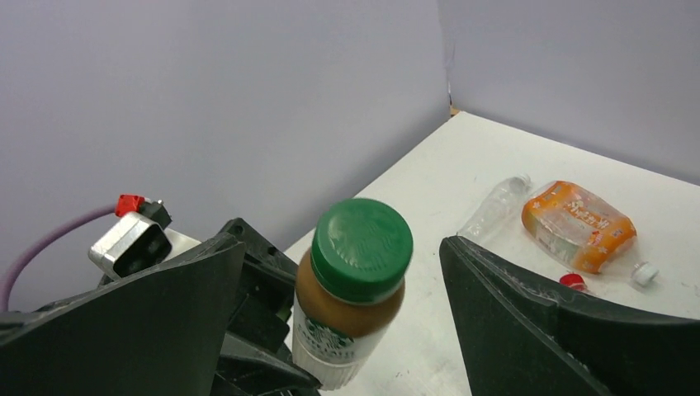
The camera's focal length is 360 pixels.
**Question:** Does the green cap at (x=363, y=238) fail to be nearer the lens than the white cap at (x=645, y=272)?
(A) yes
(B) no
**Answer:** B

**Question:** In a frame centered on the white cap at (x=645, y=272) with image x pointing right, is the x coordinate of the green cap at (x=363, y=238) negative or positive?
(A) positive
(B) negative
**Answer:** B

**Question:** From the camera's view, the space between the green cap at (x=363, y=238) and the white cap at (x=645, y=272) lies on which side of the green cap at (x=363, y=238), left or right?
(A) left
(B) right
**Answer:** B

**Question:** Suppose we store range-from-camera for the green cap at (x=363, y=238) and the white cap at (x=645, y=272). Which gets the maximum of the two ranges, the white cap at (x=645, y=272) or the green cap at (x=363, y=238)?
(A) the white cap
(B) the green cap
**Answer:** A

